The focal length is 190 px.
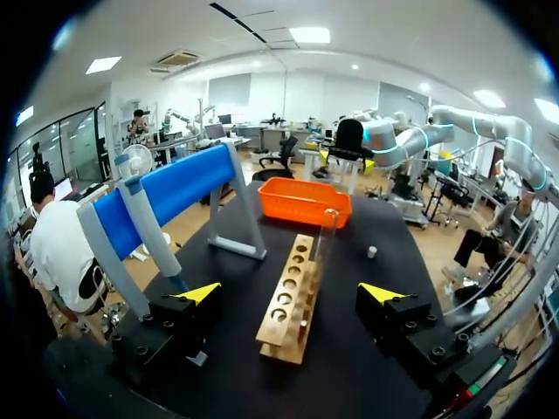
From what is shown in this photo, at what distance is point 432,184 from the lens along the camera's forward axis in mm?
3501

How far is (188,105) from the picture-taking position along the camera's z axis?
170.36 inches

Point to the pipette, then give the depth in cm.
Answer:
[149, 236], 15.2 cm

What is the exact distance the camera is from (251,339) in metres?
0.269

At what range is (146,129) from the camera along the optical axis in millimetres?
2748

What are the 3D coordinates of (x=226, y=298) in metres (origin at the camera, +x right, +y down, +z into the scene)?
(-0.126, 0.163, 0.337)

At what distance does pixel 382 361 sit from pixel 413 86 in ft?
18.277

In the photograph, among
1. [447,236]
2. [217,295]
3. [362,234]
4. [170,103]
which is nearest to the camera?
[217,295]

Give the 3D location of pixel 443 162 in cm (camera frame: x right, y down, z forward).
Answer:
(212.0, -76.7, 180.3)

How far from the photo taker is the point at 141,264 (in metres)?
1.260

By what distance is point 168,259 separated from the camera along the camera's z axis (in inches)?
6.68

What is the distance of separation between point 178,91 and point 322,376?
626.6cm

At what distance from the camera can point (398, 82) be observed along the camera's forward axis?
3179 mm

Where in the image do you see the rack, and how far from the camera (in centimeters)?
[288,301], 26.9 centimeters

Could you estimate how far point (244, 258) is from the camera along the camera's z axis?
1.448 feet

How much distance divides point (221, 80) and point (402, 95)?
5.463 meters

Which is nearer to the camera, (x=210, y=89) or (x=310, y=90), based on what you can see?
(x=310, y=90)

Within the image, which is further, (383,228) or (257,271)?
(383,228)

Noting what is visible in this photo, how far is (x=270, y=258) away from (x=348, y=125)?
388 mm
